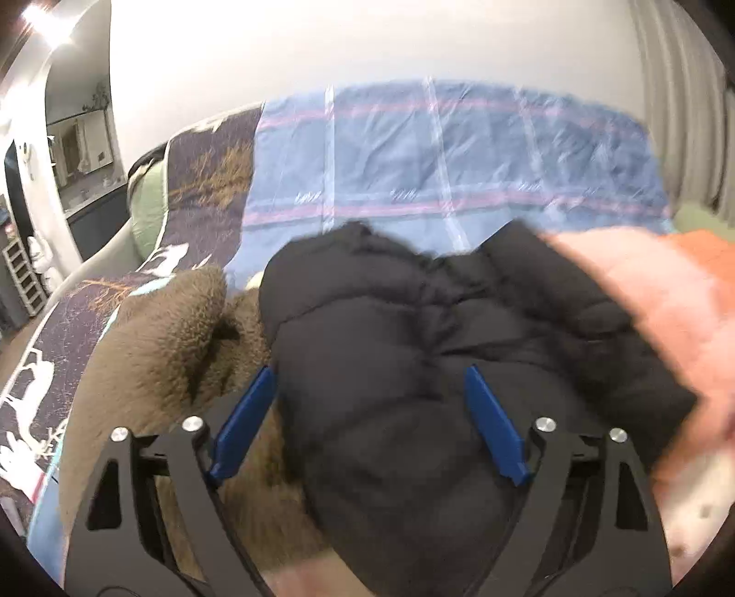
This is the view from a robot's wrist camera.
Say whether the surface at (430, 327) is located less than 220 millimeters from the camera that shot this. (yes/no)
Yes.
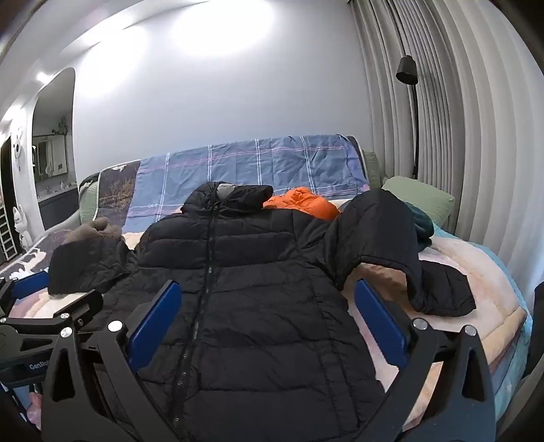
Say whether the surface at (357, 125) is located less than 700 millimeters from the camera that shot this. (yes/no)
No.
